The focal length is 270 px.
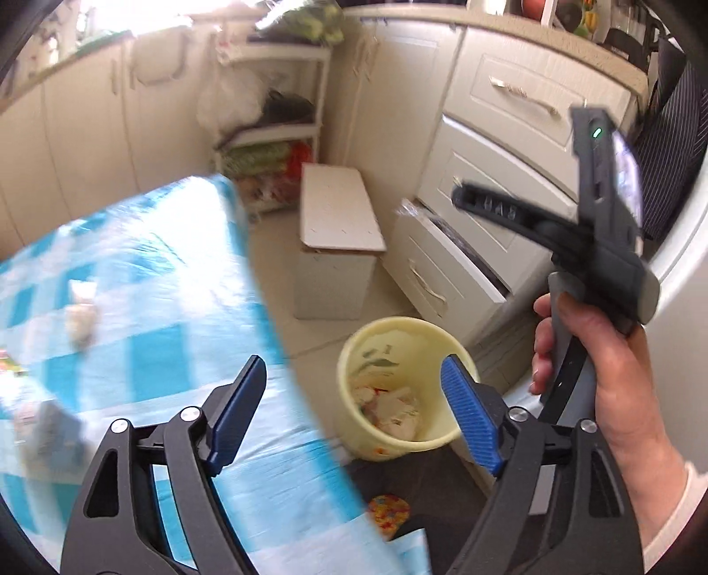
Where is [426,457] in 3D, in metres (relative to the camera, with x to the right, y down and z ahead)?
(0.166, 0.379, 0.506)

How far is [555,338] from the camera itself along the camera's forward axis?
13.4cm

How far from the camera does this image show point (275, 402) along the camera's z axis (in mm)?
154

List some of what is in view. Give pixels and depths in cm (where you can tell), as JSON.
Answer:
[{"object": "blue checked tablecloth", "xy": [168, 288], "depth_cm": 19.4}, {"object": "pale yellow bin", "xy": [354, 376]}]

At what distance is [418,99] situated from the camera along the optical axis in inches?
19.76

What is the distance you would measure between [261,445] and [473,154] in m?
0.544

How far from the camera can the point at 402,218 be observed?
631mm

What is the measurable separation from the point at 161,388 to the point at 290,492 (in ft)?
0.356

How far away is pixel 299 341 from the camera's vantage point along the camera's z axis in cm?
66.6

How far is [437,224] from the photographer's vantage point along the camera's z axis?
1.882 feet

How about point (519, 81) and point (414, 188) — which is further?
point (414, 188)

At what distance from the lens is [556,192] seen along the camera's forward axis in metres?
0.322

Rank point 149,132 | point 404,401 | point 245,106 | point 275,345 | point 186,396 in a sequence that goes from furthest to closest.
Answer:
point 149,132 > point 245,106 > point 404,401 > point 275,345 > point 186,396

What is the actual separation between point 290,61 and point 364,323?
94.2 centimetres

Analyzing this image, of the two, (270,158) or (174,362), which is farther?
(270,158)

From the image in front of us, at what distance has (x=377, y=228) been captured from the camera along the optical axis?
0.585 metres

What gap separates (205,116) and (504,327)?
117.0 cm

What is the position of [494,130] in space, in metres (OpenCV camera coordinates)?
(0.254, -0.280, 0.377)
